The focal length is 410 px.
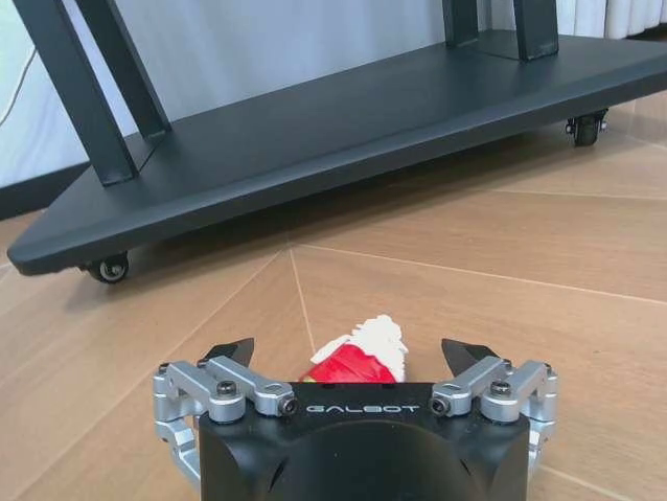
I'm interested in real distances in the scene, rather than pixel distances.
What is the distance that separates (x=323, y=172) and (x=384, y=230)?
88 mm

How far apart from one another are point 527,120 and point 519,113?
1.2cm

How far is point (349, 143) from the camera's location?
40.2 centimetres

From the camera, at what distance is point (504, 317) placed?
285 millimetres

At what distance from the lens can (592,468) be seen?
195mm

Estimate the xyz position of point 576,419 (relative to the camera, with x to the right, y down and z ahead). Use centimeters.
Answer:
(12.8, 9.0, 21.5)

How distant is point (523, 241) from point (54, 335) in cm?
45.1

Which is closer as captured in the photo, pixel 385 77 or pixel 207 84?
pixel 385 77

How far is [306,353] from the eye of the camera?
0.30 m

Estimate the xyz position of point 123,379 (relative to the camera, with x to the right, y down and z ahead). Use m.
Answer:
(-0.167, 0.103, 0.322)

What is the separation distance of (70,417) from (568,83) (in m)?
0.52

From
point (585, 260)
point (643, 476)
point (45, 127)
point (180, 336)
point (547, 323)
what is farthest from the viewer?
point (45, 127)

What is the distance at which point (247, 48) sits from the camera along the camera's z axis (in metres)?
0.71

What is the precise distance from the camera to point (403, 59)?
0.69 meters

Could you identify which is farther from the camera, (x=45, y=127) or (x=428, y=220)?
(x=45, y=127)

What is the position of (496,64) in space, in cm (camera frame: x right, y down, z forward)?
(20.6, -23.6, 51.8)

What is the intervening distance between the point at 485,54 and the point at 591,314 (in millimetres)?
433

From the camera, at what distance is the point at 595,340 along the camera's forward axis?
0.828ft

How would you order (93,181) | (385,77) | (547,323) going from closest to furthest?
(547,323) < (93,181) < (385,77)

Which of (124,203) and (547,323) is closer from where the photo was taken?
(547,323)

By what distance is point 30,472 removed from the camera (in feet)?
0.87

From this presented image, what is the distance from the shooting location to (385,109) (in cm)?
47.2

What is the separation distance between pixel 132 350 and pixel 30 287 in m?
0.26
